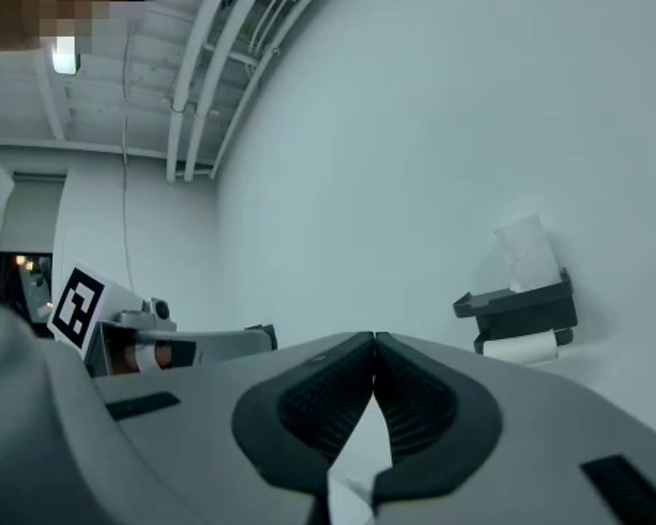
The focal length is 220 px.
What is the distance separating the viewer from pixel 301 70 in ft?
2.73

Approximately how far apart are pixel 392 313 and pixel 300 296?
1.472 feet

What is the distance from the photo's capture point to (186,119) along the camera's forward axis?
1.68 meters

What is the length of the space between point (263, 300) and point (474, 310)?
1119mm

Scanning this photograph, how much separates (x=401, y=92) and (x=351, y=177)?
10.63 inches

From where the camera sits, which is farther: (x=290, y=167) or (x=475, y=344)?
(x=290, y=167)

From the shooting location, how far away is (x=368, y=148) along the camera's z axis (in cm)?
53.5

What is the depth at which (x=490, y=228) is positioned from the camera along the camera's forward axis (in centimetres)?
31.9

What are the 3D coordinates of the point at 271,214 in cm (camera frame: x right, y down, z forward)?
(-28.4, -22.9, 108.0)

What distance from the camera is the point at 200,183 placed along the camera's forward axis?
2.31 metres

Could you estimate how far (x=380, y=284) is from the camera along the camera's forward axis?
548mm

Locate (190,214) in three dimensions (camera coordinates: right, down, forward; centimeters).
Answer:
(-144.5, -44.8, 218.4)

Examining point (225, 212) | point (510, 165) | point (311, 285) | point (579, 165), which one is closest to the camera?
point (579, 165)

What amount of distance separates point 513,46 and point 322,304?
0.87 metres

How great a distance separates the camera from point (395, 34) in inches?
16.15

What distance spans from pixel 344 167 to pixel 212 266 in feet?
6.47

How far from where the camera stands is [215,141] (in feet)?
7.11

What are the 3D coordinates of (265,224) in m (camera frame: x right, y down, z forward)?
(-0.329, -0.190, 1.152)

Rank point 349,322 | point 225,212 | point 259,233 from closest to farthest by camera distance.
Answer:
1. point 349,322
2. point 259,233
3. point 225,212

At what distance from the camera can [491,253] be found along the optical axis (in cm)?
32.3

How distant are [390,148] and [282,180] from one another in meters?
0.62

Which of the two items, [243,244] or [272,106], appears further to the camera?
[243,244]
